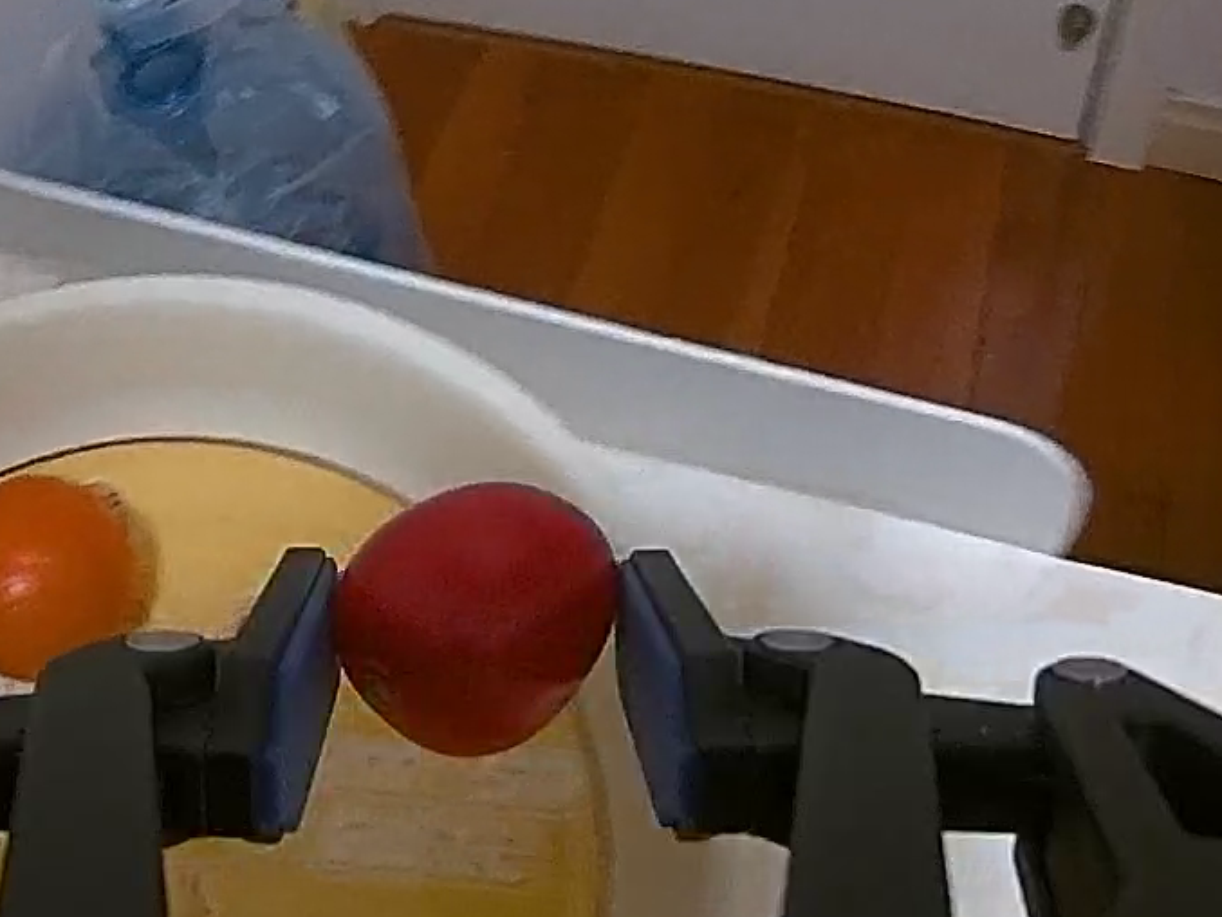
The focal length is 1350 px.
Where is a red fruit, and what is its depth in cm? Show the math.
Location: (475, 616)
Edge pixels: (392, 729), (553, 495)
Apparent size = √((553 − 392)² + (729 − 495)²) = 284 px
Real size ≈ 3.0 cm
Depth = focal length × real size / apparent size = 1350 × 3.0 / 284 = 14.3 cm
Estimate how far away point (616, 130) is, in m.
1.352
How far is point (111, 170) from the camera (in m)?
0.852
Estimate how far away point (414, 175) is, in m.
1.354
